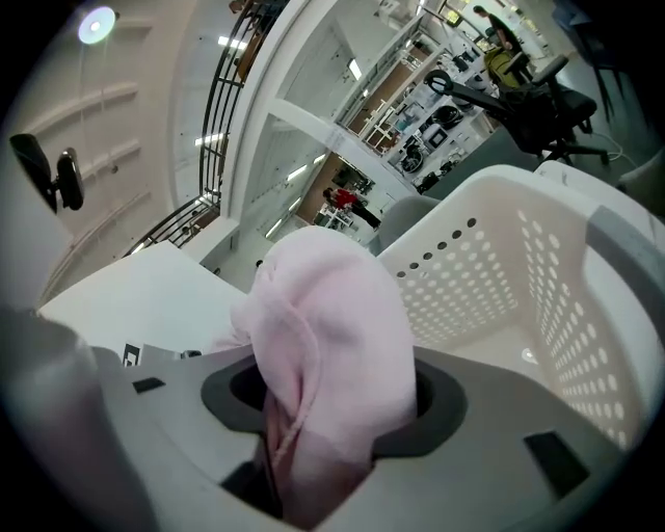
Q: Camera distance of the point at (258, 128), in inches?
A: 67.1in.
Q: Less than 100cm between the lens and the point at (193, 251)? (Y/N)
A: N.
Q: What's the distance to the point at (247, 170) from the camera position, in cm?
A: 224.0cm.
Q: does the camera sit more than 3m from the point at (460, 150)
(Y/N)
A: N.
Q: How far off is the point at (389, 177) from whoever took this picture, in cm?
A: 185.6cm.
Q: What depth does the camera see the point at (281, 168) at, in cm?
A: 374.8cm.
